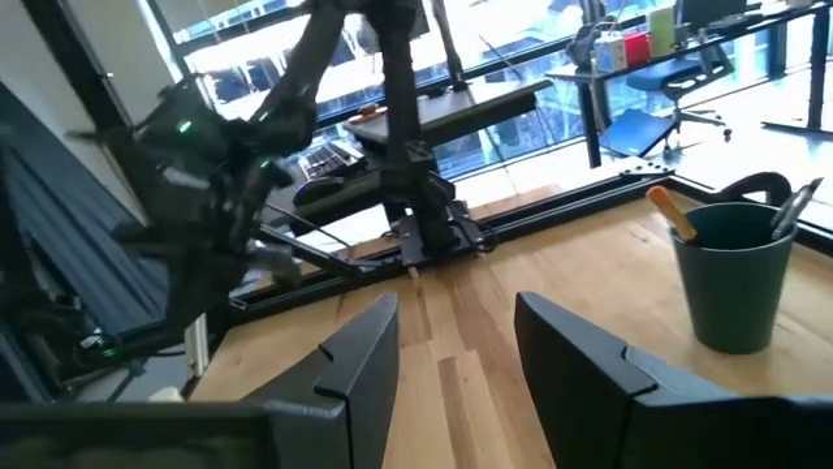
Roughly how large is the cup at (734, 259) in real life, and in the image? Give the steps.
Real size ≈ 12.4 cm
Opposite edges: (734, 203), (734, 353)
Size in pixels = 353 - 203 = 150 px
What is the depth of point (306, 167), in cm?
122.8
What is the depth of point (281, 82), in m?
0.478
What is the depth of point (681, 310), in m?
0.410
